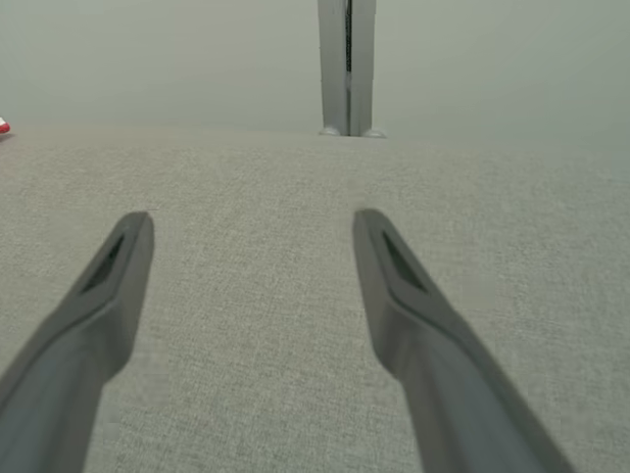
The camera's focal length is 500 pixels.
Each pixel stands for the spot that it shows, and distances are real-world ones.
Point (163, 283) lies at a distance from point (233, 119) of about 55.6 centimetres.
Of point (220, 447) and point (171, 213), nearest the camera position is point (220, 447).
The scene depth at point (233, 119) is 81.4 centimetres.
